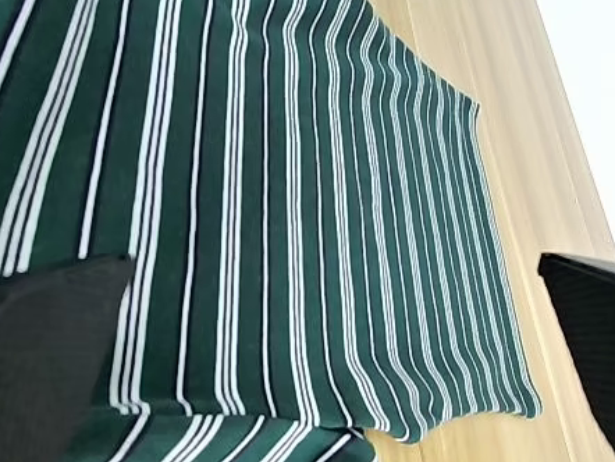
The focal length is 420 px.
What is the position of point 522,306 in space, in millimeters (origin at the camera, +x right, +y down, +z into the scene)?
(195, 69, 389)

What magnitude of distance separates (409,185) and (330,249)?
0.114 metres

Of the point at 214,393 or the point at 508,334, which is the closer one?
the point at 214,393

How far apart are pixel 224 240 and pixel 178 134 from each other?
0.048 metres

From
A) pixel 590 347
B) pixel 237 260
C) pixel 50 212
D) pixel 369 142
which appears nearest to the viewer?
pixel 590 347

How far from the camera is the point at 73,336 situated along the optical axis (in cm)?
6.7

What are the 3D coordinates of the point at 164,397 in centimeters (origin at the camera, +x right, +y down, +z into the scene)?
(-4.8, 5.5, 13.9)

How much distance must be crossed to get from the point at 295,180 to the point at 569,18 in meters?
0.795

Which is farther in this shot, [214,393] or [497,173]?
[497,173]

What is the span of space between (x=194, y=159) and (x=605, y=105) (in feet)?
2.561

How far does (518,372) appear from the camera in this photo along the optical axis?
0.345m

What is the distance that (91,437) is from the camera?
0.117 metres

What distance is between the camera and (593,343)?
0.251 feet

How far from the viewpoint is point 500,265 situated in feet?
1.248

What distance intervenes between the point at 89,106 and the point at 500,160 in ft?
1.375

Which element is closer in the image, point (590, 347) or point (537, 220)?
point (590, 347)

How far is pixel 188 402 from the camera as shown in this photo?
5.63 inches

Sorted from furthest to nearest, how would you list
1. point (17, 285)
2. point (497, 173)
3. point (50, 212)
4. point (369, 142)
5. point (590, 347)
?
point (497, 173) → point (369, 142) → point (50, 212) → point (590, 347) → point (17, 285)

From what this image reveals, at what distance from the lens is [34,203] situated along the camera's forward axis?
0.129 meters

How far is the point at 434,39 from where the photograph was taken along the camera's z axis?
41.6cm

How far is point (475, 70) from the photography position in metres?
0.481

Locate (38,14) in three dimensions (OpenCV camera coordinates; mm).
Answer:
(-93, -75, 144)

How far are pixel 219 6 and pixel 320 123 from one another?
82 millimetres
